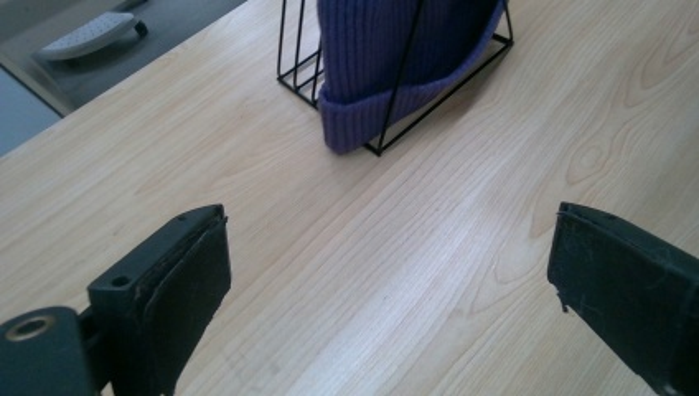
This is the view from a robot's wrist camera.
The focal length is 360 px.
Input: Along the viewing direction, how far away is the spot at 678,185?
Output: 0.26 m.
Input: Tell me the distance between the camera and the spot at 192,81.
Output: 0.42 m.
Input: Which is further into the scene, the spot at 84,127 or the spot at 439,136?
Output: The spot at 84,127.
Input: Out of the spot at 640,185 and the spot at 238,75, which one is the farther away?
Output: The spot at 238,75.
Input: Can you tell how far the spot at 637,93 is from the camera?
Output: 0.31 m.
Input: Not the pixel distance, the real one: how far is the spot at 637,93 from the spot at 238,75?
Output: 0.39 m.
